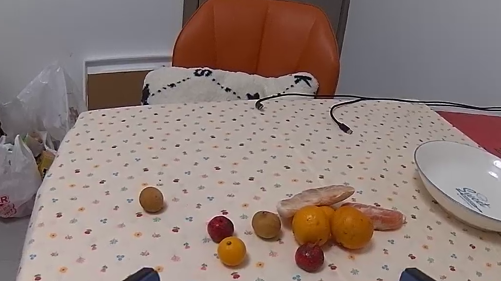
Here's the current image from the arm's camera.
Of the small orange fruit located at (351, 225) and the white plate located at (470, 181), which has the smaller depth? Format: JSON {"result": "small orange fruit"}
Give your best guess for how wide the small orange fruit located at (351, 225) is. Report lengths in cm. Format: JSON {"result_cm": 4.2}
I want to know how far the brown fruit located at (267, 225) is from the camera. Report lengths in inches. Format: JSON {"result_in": 13.3}
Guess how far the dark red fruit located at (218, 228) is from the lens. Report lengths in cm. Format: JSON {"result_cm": 32.8}
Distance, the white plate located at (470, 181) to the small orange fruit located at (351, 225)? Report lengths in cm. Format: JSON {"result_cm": 26.8}
